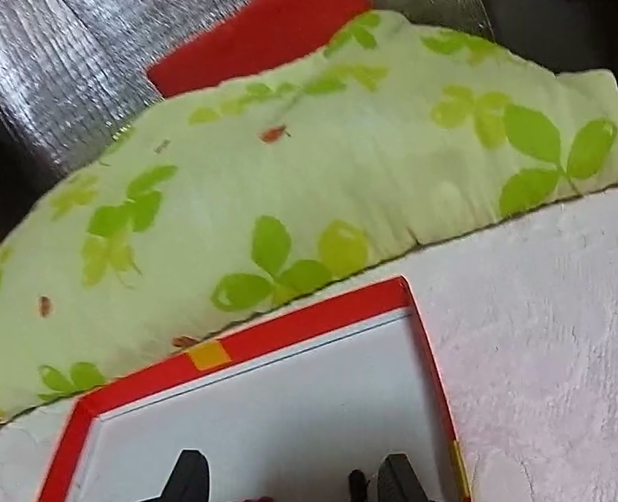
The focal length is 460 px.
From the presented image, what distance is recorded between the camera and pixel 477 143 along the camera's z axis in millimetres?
296

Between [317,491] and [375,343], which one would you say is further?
[375,343]

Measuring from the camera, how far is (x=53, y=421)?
368 millimetres

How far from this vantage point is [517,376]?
0.211m

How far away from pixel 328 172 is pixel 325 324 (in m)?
0.106

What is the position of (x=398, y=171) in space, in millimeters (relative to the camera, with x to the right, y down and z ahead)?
(60, -55, 305)

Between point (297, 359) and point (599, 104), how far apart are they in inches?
11.40

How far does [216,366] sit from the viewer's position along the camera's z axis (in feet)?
0.968

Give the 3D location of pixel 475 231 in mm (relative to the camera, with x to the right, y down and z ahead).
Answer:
(123, -18, 325)

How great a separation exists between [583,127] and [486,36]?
1.853ft

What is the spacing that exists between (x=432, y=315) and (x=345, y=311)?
54 mm

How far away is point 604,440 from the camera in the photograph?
162 mm

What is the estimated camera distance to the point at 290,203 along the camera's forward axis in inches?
12.51

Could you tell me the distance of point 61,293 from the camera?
367 millimetres

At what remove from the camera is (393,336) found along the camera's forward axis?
0.260 m

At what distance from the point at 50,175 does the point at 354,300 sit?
0.938 m

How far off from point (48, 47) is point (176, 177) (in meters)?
0.696

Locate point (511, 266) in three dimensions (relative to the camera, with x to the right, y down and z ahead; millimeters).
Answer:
(132, 6, 280)

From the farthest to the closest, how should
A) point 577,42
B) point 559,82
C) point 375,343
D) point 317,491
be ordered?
point 577,42 > point 559,82 > point 375,343 > point 317,491

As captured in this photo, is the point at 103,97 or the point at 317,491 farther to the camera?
the point at 103,97

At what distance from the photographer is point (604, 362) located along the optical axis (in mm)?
194

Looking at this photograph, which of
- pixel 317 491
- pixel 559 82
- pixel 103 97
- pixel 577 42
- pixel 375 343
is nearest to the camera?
pixel 317 491

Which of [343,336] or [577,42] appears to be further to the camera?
[577,42]
